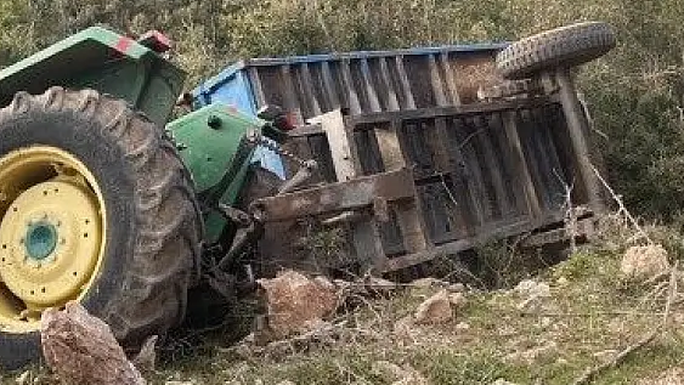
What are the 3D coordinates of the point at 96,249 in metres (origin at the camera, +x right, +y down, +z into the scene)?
(-1.13, 0.26, 4.88)

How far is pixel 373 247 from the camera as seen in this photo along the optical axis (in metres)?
6.06

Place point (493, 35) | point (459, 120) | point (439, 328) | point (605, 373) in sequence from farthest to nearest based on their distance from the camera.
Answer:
point (493, 35), point (459, 120), point (439, 328), point (605, 373)

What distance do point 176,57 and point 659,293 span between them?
871 centimetres

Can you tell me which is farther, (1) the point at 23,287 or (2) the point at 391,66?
(2) the point at 391,66

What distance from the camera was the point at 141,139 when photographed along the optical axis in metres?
4.81

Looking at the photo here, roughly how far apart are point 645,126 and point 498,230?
2.35 metres

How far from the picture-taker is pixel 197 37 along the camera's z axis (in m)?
14.3

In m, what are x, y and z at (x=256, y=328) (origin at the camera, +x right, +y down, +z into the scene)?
(-0.42, 0.66, 5.26)

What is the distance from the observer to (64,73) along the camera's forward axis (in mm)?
5640

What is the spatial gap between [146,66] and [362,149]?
2.23 metres

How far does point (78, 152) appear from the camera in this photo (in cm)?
488

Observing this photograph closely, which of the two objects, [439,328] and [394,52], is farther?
[394,52]

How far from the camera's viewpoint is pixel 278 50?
539 inches

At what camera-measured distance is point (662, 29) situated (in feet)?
32.3

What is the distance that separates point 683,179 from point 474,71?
6.31 feet

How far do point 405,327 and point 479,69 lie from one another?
473cm

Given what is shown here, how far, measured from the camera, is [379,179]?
550 centimetres

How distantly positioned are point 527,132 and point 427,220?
5.31 feet

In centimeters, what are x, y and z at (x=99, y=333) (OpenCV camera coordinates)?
(-91, 53, 400)

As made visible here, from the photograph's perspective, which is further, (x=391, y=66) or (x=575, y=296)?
(x=391, y=66)

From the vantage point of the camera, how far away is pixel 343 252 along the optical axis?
6.16 m

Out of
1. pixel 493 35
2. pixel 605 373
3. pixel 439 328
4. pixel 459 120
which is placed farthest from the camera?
pixel 493 35
